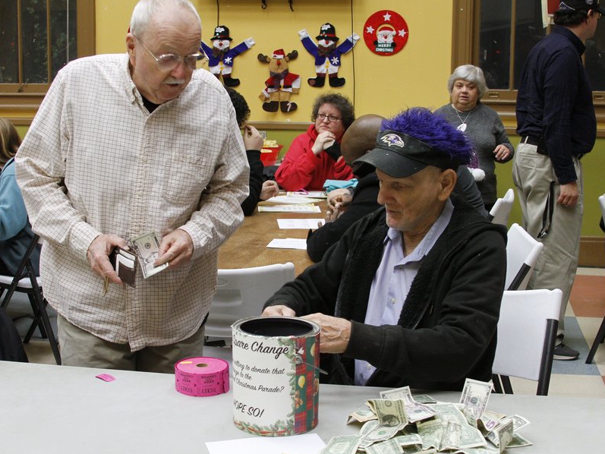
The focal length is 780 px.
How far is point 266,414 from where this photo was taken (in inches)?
54.7

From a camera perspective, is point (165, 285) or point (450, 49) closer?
point (165, 285)

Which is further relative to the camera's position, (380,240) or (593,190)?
(593,190)

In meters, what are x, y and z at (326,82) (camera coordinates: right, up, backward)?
(0.21, 1.27, -6.87)

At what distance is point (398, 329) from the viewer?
63.7 inches

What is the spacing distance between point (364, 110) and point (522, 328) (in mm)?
4863

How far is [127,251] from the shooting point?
1.96m

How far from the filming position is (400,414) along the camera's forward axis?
54.8 inches

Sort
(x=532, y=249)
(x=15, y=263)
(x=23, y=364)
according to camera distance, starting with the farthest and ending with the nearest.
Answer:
1. (x=15, y=263)
2. (x=532, y=249)
3. (x=23, y=364)

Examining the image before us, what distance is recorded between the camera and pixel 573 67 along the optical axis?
4.34 meters

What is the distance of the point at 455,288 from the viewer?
1.73 m

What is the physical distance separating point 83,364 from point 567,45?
335 cm

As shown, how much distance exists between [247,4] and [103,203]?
204 inches

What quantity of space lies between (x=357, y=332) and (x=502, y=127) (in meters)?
4.23

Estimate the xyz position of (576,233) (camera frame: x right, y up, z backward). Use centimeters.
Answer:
(160, -4, -457)

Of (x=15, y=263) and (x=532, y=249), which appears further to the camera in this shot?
(x=15, y=263)

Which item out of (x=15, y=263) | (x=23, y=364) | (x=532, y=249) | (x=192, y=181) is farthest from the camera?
(x=15, y=263)

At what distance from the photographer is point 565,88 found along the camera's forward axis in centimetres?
433

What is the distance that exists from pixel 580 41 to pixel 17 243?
3.36 meters

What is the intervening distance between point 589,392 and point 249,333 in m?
2.94

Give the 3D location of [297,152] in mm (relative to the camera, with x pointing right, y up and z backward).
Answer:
(-32, 518, -5405)

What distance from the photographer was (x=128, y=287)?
2.09m

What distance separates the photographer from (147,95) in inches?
82.3
